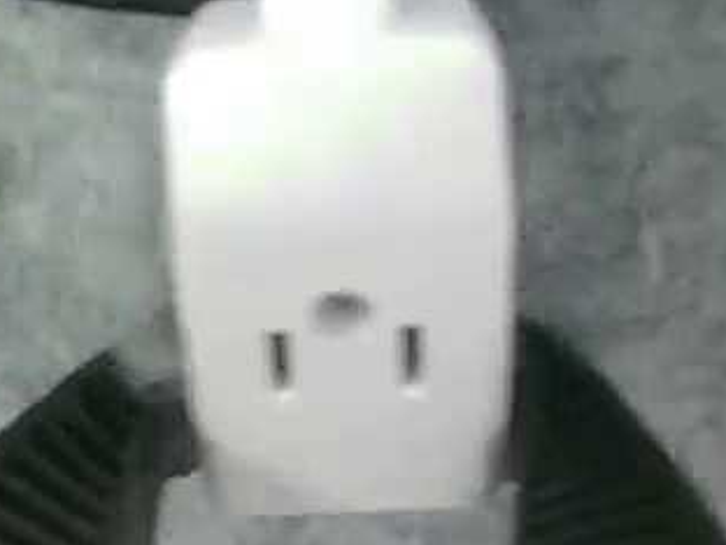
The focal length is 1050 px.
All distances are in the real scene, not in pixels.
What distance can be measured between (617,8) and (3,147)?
0.216 ft

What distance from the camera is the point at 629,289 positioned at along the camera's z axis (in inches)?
4.71

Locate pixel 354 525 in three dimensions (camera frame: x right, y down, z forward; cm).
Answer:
(-0.1, 3.0, 13.1)

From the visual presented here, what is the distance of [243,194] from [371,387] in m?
0.023

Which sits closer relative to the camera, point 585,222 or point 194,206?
point 194,206

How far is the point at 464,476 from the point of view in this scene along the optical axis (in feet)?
0.348

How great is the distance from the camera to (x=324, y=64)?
84 mm

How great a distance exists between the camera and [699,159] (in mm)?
114

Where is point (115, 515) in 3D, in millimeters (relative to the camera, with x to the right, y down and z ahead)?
(-23, 22, 97)

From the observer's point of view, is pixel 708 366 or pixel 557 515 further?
pixel 708 366

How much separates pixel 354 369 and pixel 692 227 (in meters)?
0.043

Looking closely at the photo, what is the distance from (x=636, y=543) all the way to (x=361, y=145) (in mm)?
41

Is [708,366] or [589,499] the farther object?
[708,366]

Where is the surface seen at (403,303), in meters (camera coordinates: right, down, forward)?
(0.004, 0.003, 0.094)

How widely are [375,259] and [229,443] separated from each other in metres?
0.027

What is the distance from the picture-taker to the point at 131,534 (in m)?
0.099

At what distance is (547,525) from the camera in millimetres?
95

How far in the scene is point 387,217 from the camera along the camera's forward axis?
89 millimetres

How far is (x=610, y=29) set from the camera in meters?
0.108

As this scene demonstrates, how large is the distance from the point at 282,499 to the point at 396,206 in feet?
0.120

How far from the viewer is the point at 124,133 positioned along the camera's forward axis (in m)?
0.110
